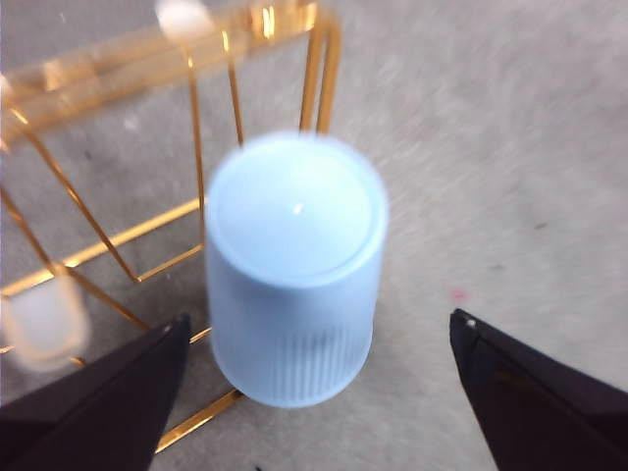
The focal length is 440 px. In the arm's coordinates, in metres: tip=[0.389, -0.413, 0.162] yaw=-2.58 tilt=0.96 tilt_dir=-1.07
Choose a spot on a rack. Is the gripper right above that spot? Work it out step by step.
Rack: at (197, 59)
Spot straight below the gripper: (316, 348)
Gap right in the image ≈ -0.045 m
Gap up in the image ≈ 0.088 m
Image right, in the arm's axes = (cos(yaw), sin(yaw)) = (cos(-2.58), sin(-2.58)) = (-0.846, -0.533)
Image up, in the arm's axes = (-sin(yaw), cos(yaw)) = (0.533, -0.846)
Move = gap right · image right + gap up · image up = -0.045 · (-0.846, -0.533) + 0.088 · (0.533, -0.846) = (0.085, -0.050) m
Target = tip + move = (0.389, -0.413) + (0.085, -0.050) = (0.474, -0.463) m
Distance to move = √(0.085² + (-0.050)²) = 0.099 m
Lined up (within 0.02 m)? 0.099 ≥ 0.02, so no
